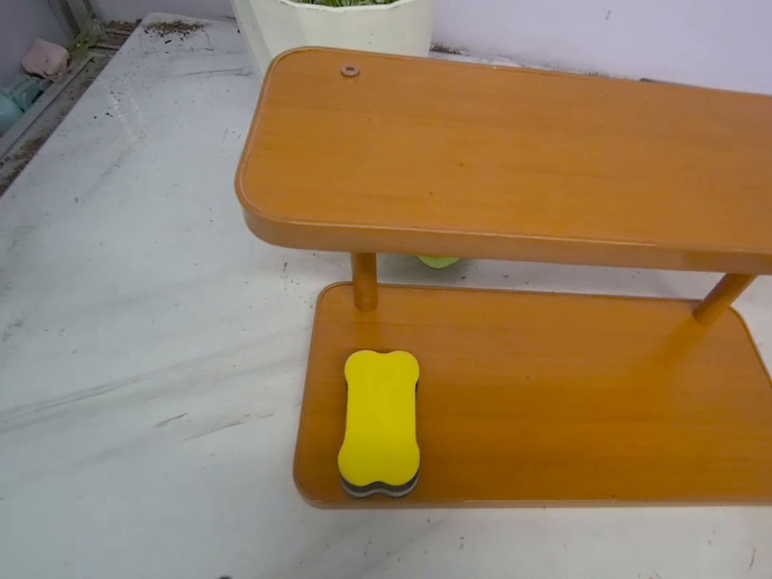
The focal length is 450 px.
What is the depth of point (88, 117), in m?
0.367
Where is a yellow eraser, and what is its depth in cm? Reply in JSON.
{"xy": [380, 457], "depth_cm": 21.7}
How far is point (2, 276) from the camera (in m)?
0.279
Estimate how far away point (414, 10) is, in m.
0.272
